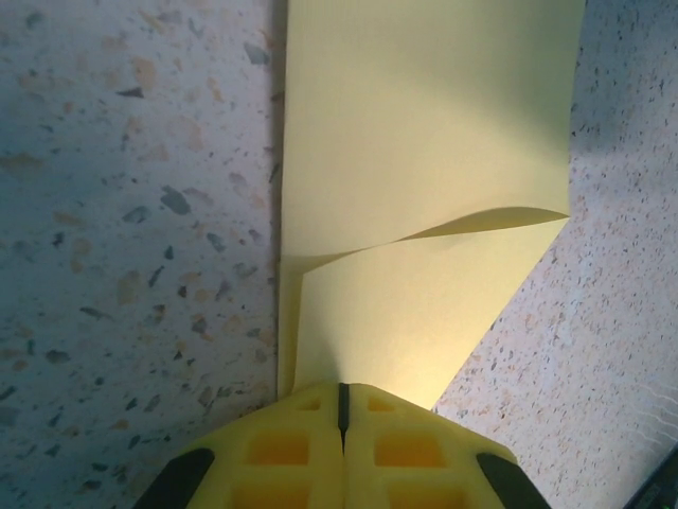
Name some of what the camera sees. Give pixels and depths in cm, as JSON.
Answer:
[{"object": "speckled table", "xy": [128, 212], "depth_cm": 6.0}]

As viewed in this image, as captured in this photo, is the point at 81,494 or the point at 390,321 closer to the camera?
the point at 81,494

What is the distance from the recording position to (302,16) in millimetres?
68

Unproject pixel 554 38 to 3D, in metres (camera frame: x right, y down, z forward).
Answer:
(0.058, -0.058, 0.110)

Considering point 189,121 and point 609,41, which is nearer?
point 189,121

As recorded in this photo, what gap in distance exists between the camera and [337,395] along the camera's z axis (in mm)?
82

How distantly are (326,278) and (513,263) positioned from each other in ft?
0.226

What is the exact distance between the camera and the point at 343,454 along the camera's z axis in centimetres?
6.1

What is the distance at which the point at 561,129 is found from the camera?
0.123 m

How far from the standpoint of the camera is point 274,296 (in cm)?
7.9

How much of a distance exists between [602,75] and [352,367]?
123 millimetres

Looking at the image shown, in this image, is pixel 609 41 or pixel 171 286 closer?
pixel 171 286

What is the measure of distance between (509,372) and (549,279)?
0.117ft

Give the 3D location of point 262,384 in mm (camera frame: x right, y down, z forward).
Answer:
(-15, 26, 82)

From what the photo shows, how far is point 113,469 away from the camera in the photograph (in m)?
0.068

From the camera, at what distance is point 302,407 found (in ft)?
0.255

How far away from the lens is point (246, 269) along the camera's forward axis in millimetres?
74

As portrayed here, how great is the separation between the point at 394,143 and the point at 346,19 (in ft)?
0.082
